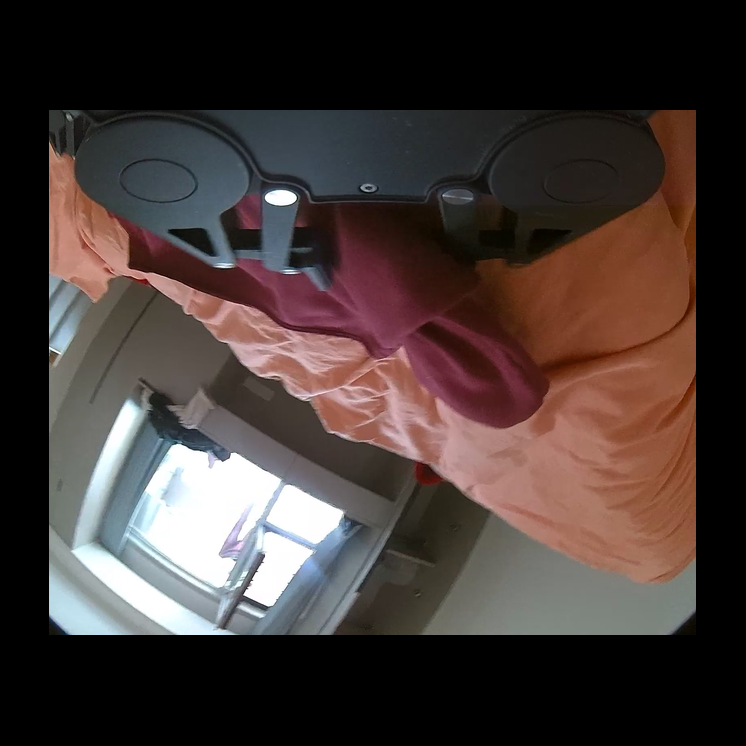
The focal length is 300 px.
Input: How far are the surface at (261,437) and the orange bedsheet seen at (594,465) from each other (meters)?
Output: 1.74
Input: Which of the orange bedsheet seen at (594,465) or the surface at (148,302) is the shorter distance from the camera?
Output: orange bedsheet seen at (594,465)
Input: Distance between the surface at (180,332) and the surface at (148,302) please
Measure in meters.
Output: 0.37
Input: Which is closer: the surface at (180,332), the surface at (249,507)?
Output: surface at (180,332)
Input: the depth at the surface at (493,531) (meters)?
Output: 1.48
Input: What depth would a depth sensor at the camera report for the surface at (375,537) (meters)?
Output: 1.63
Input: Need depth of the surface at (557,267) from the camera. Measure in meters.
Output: 0.12
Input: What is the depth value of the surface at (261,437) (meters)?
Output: 1.67
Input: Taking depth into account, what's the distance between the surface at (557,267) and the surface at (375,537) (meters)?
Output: 1.93
